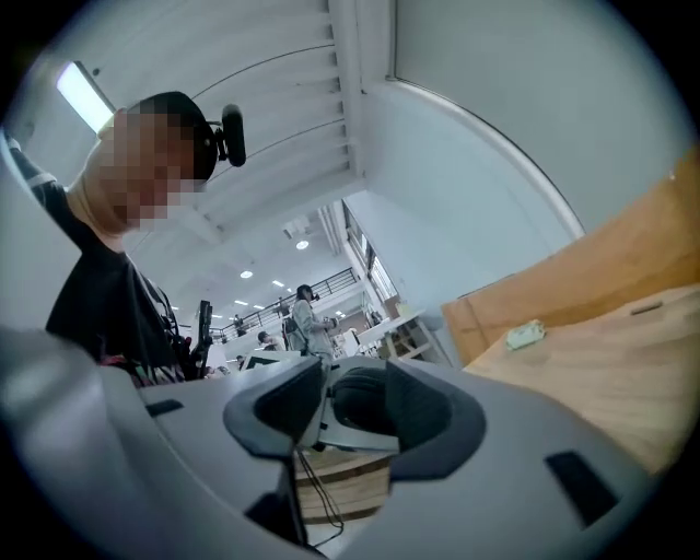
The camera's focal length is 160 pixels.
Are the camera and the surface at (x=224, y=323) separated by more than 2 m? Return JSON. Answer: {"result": true}
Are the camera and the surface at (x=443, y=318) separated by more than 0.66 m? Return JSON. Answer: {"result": true}
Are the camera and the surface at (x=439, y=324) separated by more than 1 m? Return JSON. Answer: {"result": true}
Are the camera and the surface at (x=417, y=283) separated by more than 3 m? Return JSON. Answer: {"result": false}
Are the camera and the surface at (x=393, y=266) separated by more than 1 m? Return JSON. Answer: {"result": true}
